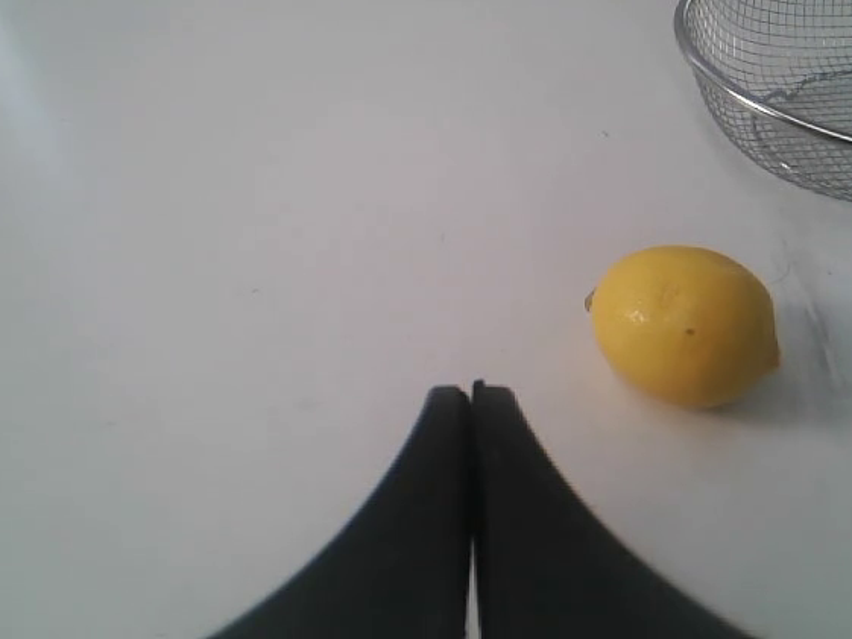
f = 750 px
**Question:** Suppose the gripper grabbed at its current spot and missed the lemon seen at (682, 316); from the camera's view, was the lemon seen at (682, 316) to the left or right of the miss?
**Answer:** Right

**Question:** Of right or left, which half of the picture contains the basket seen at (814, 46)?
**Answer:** Right

